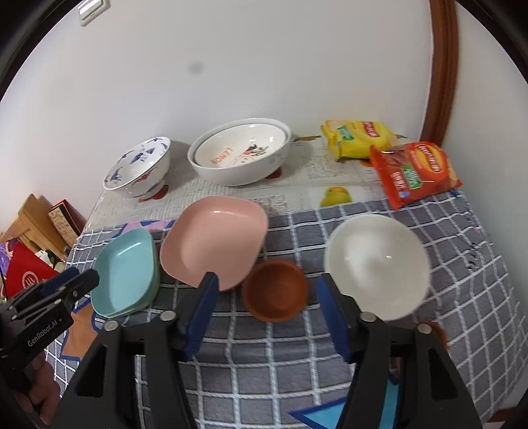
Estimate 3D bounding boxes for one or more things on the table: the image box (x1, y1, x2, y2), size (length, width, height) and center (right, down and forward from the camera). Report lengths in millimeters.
brown bowl: [242, 259, 308, 322]; [70, 67, 26]; [12, 88, 217] mm

